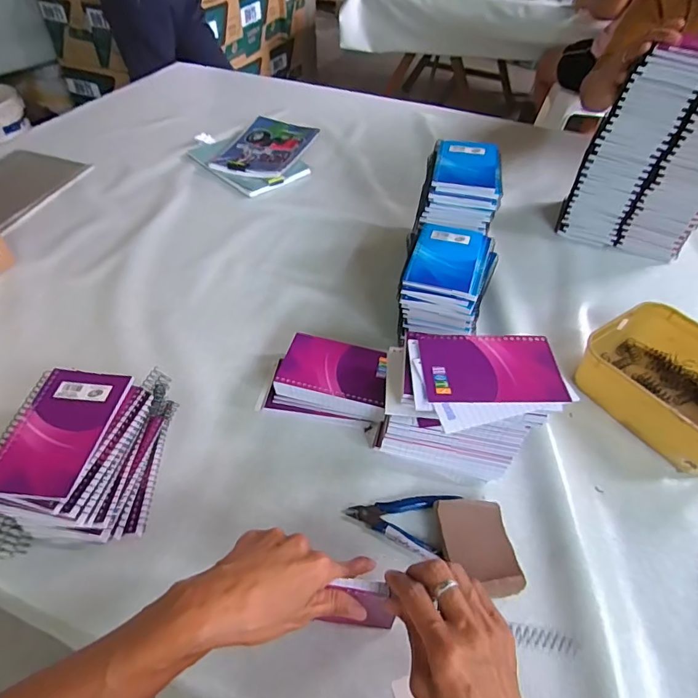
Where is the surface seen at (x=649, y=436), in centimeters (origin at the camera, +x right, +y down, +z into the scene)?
(34.7, 10.1, 52.6)

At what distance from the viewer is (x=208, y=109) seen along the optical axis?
1197mm

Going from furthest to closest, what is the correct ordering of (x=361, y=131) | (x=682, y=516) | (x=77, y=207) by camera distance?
(x=361, y=131), (x=77, y=207), (x=682, y=516)

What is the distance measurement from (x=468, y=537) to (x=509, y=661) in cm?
13.4

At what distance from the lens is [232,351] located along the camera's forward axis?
0.612 metres

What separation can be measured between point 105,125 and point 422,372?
1136 mm

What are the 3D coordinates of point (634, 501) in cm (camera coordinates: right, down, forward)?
(30.7, 16.4, 49.0)

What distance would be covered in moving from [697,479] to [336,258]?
0.568 meters

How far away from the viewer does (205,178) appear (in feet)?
2.953

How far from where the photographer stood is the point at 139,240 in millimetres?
765

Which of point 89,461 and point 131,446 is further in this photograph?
point 131,446

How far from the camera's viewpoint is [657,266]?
779 mm

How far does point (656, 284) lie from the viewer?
0.743m

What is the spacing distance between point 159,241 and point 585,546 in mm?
738

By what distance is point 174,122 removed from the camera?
1149mm

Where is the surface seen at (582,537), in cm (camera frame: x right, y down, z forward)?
(23.2, 18.7, 45.3)

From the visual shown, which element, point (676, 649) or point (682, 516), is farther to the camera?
point (682, 516)

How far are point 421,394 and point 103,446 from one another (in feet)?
0.951

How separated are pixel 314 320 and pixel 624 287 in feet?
1.661

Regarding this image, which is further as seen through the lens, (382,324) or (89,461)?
(382,324)

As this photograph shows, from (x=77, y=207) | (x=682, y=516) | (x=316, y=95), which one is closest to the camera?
(x=682, y=516)

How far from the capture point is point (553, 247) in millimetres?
811

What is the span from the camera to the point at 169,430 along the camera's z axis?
51.9cm
